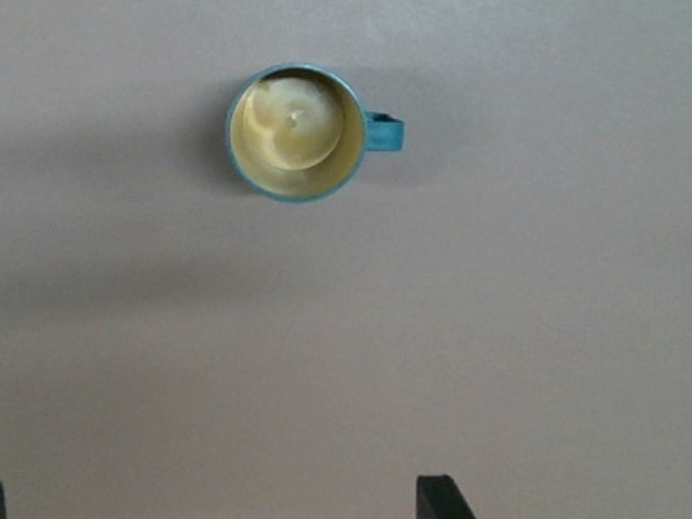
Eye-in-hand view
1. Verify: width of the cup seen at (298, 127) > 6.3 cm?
Yes.
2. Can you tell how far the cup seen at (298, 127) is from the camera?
About 506 mm from the camera.
